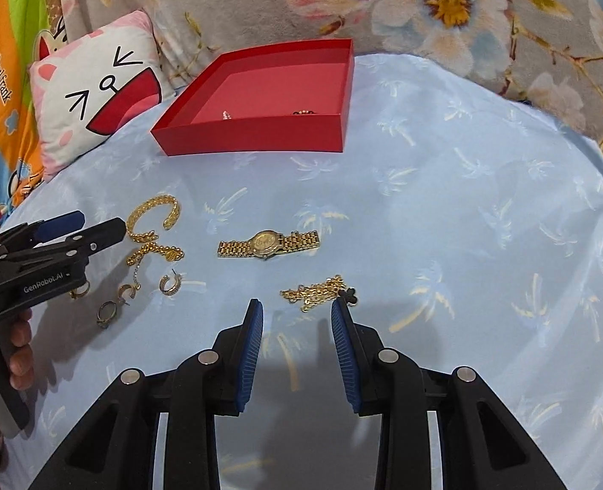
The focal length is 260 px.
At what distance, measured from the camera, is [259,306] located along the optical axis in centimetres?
11.4

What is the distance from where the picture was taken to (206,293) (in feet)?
0.56

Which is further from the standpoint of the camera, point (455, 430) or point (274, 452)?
point (274, 452)

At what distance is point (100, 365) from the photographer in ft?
0.45

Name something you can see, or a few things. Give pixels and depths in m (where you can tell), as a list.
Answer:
- black clover [351, 297]
- red box [252, 133]: 0.261 m
- gold watch [269, 243]: 0.187 m

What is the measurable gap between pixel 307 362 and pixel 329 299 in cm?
4.3

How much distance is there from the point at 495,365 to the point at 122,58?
743mm

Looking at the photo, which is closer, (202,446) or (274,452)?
(202,446)

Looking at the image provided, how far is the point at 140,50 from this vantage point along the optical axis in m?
0.39

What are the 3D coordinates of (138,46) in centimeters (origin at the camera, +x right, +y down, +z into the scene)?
(-37.3, -45.7, 38.7)

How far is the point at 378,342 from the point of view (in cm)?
8.8

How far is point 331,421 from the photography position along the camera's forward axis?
0.374 feet

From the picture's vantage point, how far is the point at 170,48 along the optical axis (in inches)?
17.89

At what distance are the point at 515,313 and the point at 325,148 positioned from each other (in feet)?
0.76

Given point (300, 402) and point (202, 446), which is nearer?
point (202, 446)

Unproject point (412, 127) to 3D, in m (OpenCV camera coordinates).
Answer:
(0.129, -0.136, 0.266)

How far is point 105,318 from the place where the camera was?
162mm

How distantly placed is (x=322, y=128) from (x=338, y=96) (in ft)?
0.40
